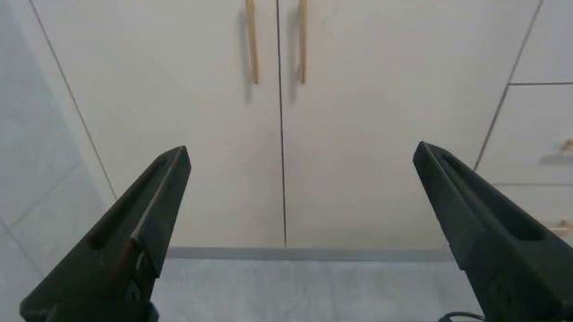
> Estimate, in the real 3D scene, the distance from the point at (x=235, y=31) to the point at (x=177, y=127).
21.6 cm.
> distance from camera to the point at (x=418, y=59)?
52.9 cm.
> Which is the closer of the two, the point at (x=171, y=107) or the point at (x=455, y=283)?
The point at (x=171, y=107).
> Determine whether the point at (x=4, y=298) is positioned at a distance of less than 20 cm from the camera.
No.
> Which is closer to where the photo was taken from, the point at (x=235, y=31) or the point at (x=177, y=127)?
The point at (x=235, y=31).
